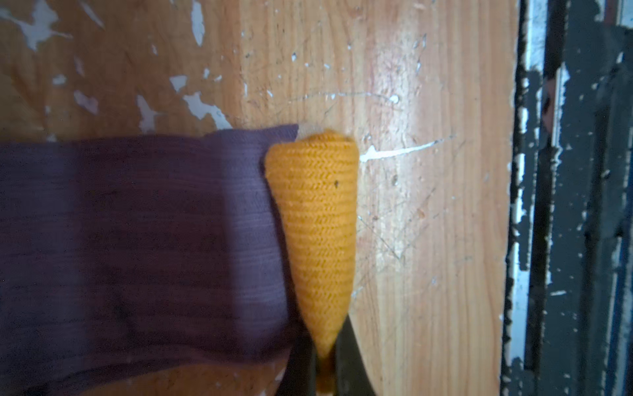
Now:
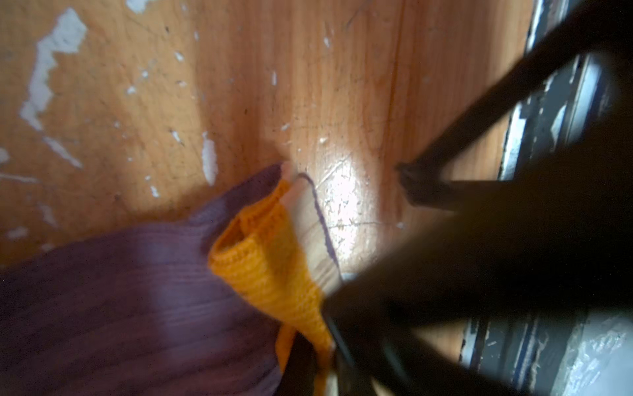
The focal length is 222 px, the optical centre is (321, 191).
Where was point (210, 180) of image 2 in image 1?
[198, 40]
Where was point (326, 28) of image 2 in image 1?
out of view
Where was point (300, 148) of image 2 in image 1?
[277, 9]
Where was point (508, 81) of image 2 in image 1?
moved
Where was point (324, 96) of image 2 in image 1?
out of view
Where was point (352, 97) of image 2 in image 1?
out of view
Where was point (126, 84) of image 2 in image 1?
out of view
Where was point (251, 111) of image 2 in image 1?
out of view
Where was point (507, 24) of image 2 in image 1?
out of view
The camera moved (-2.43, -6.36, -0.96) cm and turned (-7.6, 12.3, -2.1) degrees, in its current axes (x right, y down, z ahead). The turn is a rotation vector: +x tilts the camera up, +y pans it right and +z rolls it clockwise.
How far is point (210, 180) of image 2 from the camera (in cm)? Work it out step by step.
Same point in image 1: (198, 40)
Lens distortion: small, but non-square pixels can throw off triangulation
Estimated depth ~ 7.6 cm
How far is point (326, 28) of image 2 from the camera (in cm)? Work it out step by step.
Same point in image 1: out of view, so can't triangulate
Estimated depth ~ 7.5 cm
